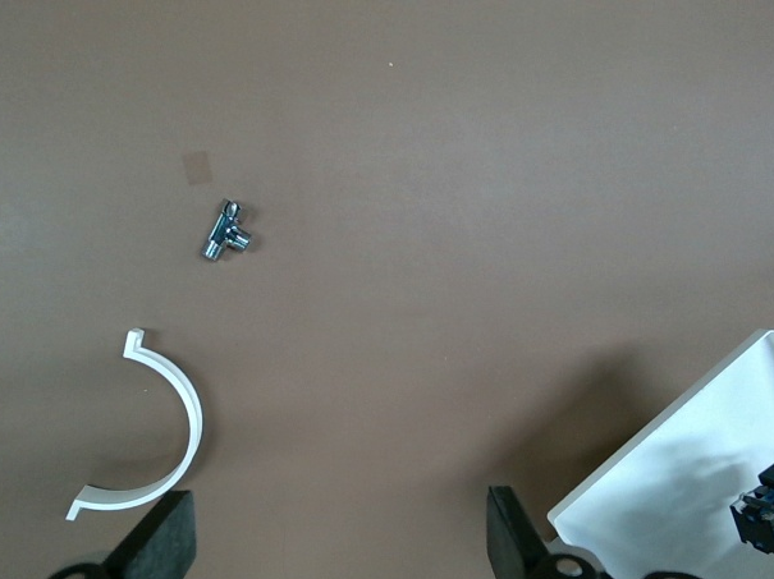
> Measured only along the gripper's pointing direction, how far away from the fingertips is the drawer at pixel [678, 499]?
Ignoring sideways offset, the drawer at pixel [678, 499] is ahead of the fingertips along the gripper's pointing direction by 25.7 centimeters.
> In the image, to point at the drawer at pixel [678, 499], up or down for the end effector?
Going by the hand-eye camera, the hand must shift toward the drawer at pixel [678, 499] down.
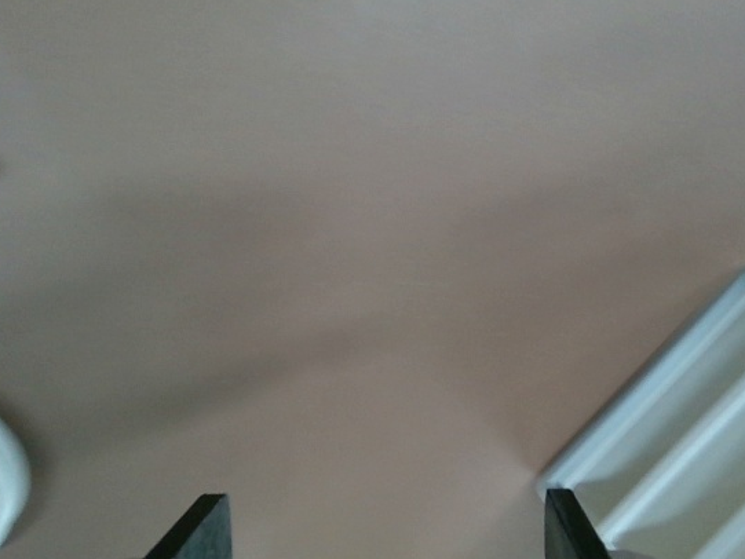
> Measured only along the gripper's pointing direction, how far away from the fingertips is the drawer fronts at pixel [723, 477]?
Ignoring sideways offset, the drawer fronts at pixel [723, 477] are ahead of the fingertips along the gripper's pointing direction by 21.9 centimeters.
